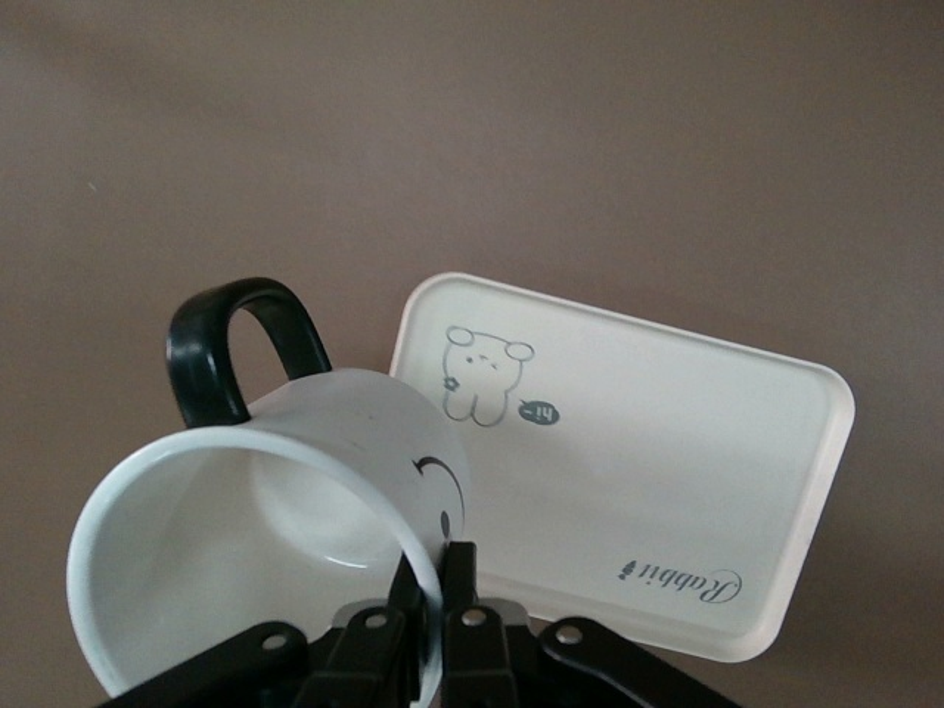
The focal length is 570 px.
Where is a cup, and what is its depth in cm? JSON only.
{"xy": [276, 509], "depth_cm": 21.5}
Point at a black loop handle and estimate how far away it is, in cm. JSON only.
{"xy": [204, 384], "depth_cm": 13.2}
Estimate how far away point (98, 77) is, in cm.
37.2
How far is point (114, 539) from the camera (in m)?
0.154
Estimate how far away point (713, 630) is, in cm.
41.1
